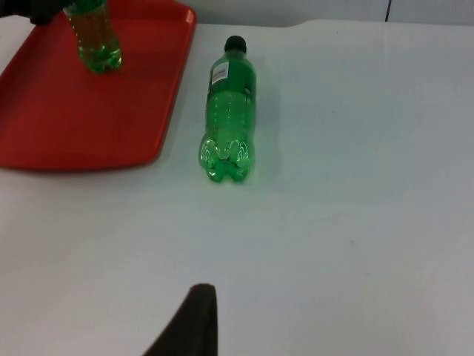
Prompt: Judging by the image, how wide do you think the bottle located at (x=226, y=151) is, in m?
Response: 0.056 m or so.

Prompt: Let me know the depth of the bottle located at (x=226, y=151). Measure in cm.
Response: 47.9 cm or so.

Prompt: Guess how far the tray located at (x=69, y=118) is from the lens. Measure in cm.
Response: Looks like 59.5 cm.

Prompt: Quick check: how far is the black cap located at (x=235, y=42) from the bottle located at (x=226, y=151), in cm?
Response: Roughly 20.9 cm.

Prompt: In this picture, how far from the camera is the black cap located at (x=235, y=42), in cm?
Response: Roughly 61.4 cm.

